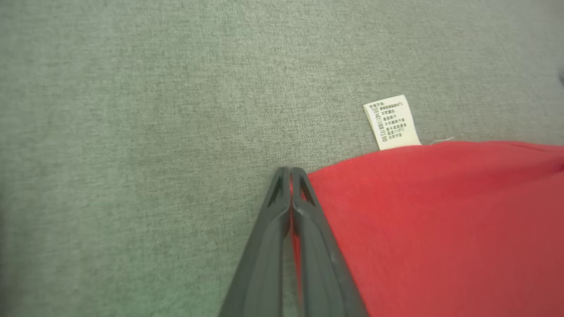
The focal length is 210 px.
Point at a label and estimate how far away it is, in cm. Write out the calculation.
Position in the image: (392, 121)
Endpoints: (383, 99), (399, 146)
Size in pixels = √((399 - 383)² + (146 - 99)²) = 50 px
True size ≈ 2.9 cm
Depth = focal length · true size / size in pixels = 210 · 2.9 / 50 = 12.2 cm
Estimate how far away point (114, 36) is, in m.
0.09
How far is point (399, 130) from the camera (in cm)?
11.9
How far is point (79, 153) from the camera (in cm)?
8.0
